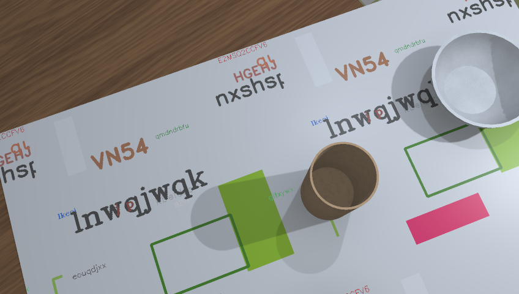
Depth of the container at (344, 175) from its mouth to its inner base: 0.086 meters
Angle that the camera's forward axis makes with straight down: 14 deg
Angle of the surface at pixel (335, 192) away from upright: 90 deg
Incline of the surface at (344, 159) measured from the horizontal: 90 deg
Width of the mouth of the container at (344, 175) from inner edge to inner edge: 0.048 meters
